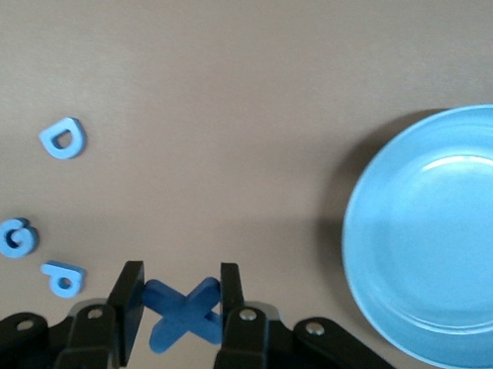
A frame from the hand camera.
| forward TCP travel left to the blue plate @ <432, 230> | 11.8 cm |
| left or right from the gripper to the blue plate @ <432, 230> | Right |
